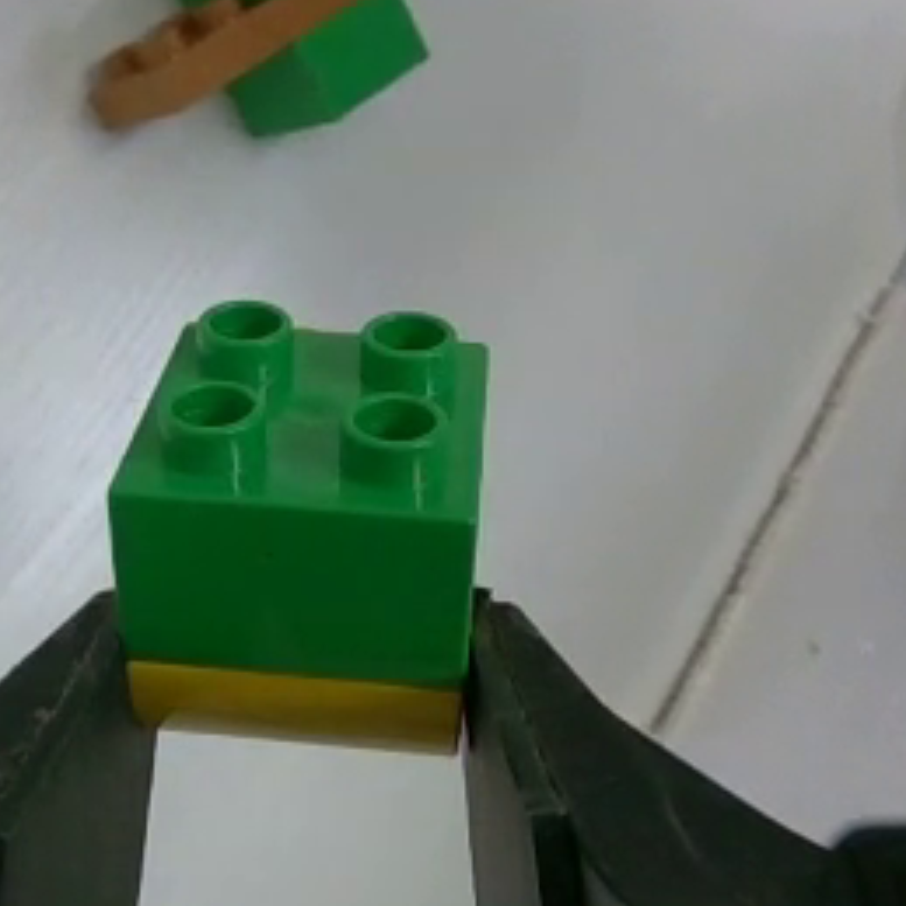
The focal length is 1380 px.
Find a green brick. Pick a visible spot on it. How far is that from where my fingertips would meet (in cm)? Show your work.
Where the fingertips would meet: at (307, 627), depth ≈ 14.9 cm
Green brick: at (299, 480), depth ≈ 11.7 cm
Ahead = object depth - fingertip depth = 11.7 - 14.9 = -3.2 cm
Right of the fingertips ≈ 0.1 cm
Down from the fingertips ≈ -1.6 cm
Total distance = √(ahead² + right² + down²) = √((-3.2)² + 0.1² + (-1.6)²) = 3.6 cm
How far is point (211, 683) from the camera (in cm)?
12.8
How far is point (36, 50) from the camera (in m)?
0.277
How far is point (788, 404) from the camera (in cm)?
43.5
